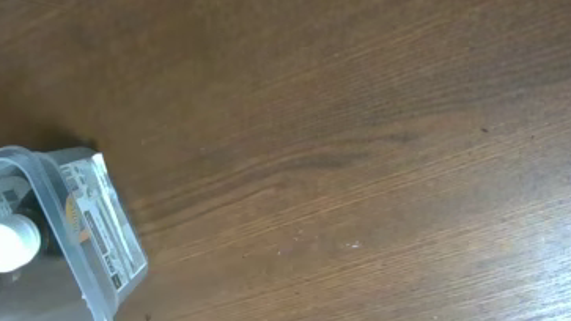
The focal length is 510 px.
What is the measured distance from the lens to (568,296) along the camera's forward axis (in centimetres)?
36.1

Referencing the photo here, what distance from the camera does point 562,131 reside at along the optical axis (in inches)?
13.53

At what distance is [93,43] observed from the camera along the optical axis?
0.37 meters

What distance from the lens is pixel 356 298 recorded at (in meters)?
0.38

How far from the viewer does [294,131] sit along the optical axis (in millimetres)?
365

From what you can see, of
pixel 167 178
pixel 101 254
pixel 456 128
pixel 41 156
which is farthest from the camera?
pixel 167 178

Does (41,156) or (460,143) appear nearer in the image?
(41,156)

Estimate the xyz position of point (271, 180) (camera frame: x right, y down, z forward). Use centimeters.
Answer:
(-1.1, 1.4, 37.3)

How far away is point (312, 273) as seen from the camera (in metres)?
0.38

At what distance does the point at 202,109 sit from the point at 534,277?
0.26 metres

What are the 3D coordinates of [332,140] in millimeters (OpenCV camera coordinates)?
(33, -14, 363)

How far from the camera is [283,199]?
0.37 m

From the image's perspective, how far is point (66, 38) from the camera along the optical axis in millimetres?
374

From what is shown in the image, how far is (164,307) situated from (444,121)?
0.836 feet

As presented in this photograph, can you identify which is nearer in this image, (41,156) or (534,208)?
(41,156)

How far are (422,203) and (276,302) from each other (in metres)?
0.13

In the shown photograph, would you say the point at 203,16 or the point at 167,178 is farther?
the point at 167,178

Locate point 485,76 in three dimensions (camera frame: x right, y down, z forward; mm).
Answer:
(131, -55, 344)

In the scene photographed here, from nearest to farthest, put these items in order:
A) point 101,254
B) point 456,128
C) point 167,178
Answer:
point 101,254 < point 456,128 < point 167,178

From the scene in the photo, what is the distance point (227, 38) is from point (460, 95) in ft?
0.54

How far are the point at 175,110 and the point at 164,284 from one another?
137 mm

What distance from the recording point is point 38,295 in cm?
41.4

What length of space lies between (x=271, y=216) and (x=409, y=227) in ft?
0.33
